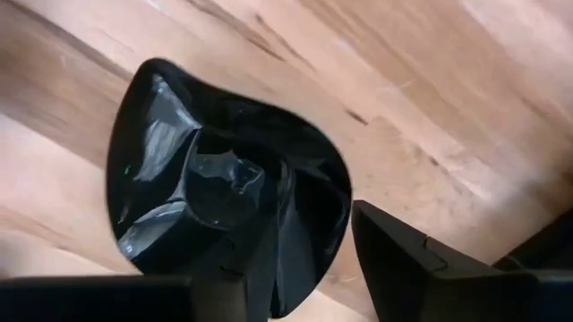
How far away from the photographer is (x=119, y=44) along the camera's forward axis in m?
0.101

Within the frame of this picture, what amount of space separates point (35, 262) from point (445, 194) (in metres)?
0.200

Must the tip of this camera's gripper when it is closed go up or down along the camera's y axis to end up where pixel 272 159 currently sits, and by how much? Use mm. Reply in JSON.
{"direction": "up", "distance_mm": 19}

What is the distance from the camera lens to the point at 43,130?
114 millimetres

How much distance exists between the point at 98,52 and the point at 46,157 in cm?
5.2

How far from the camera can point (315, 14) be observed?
0.098 metres

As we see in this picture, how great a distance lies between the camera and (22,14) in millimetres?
96

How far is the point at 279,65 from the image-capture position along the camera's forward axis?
0.343ft

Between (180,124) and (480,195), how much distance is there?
13.2 cm

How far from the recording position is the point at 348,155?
120 millimetres

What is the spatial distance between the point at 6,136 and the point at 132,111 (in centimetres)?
5.6

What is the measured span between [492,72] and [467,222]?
0.070 meters

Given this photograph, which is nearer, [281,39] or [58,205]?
[281,39]

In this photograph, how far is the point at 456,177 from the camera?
0.126 meters

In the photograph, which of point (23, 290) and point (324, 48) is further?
point (324, 48)

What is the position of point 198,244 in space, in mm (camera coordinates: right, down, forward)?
(-36, 32, 112)

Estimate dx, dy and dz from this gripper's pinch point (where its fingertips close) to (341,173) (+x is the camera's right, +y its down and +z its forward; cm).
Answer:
(1.1, -1.4, 0.9)

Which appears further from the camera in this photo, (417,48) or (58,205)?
(58,205)

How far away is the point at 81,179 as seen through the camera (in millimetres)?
123

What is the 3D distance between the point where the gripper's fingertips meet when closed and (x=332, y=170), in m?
0.017

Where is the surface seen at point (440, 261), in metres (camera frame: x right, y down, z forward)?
(0.032, 0.021, 0.061)

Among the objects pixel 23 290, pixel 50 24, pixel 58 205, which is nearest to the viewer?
pixel 23 290

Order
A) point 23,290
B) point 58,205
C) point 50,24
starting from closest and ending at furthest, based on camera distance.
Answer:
point 23,290, point 50,24, point 58,205

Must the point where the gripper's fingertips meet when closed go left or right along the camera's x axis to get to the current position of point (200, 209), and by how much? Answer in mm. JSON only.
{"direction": "left", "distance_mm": 45}

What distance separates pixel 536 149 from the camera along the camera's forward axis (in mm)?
121

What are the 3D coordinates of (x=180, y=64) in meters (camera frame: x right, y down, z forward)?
(-0.039, -0.035, 0.104)
